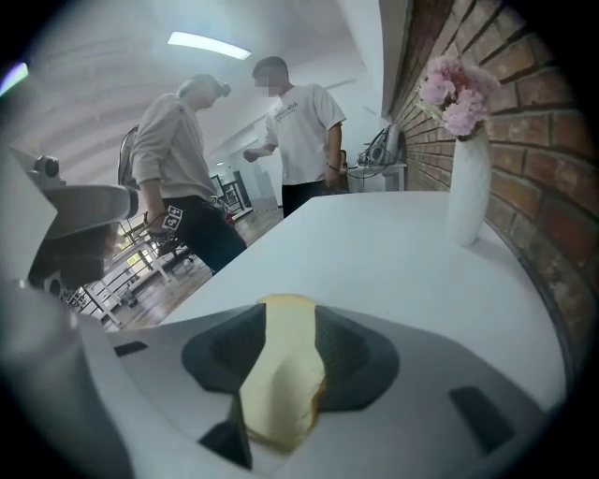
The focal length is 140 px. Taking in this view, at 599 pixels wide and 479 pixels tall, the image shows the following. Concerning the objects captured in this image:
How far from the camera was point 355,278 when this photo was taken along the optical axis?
0.654ft

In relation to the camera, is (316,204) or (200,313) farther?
(316,204)

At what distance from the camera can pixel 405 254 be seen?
0.673ft

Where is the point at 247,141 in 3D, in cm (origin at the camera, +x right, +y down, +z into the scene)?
(-113.9, -225.6, 284.3)

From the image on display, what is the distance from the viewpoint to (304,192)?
0.879 metres

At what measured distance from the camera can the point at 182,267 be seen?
2.247 meters

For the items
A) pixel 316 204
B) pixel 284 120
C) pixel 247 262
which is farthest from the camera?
pixel 284 120

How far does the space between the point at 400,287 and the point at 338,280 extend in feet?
0.290

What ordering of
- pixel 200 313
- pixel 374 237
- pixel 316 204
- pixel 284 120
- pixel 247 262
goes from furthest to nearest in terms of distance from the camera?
pixel 284 120 → pixel 316 204 → pixel 247 262 → pixel 374 237 → pixel 200 313

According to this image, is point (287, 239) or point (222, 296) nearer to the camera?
point (222, 296)

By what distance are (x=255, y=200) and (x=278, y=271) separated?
387.3 centimetres

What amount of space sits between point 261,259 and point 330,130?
0.766 metres

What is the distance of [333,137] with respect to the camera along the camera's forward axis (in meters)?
0.656

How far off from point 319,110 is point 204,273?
2.271 m

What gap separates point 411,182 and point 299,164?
1.014 meters

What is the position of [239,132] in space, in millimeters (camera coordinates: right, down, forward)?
(-1333, -2470, 2722)

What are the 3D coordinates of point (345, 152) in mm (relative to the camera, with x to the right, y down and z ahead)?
(795, -1386, 2005)

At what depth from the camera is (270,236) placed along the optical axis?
410 mm

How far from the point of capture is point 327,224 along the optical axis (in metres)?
0.380

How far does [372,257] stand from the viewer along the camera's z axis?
0.734 ft

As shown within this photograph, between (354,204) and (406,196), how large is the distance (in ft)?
0.643

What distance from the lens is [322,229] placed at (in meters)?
0.363

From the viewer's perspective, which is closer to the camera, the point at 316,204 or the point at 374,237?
the point at 374,237
